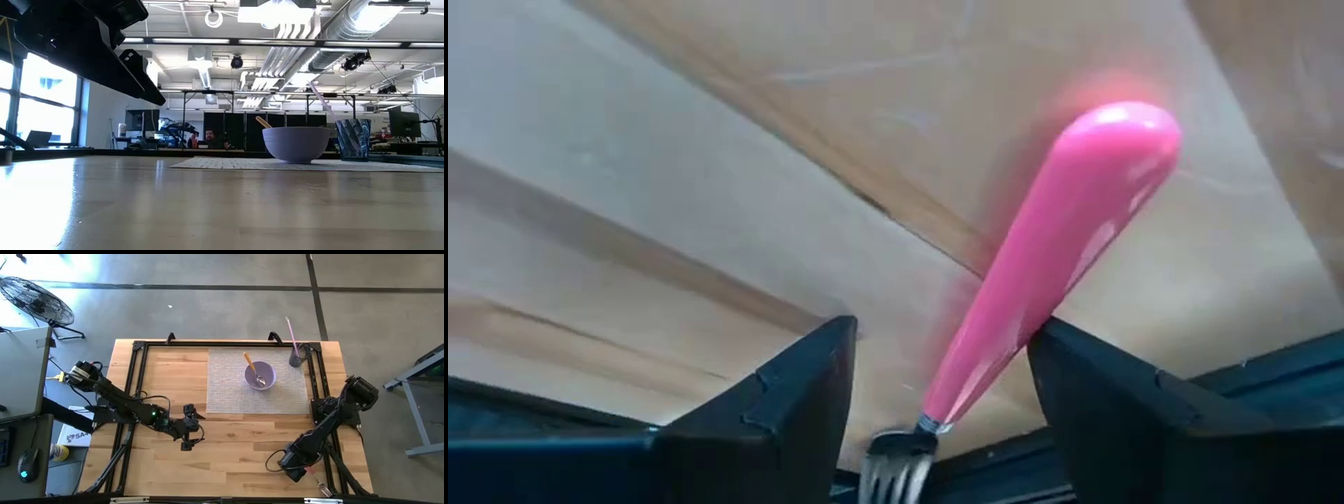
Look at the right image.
Operator: What left/right and up/down correction puts the pink-handled fork at pixel column 1043, row 266 dead ahead of the jaws?
Robot: 1.6cm to the right / 2.3cm up
Operator: From this vantage point, how far off is the pink-handled fork at pixel column 1043, row 266?
Robot: 8.6cm
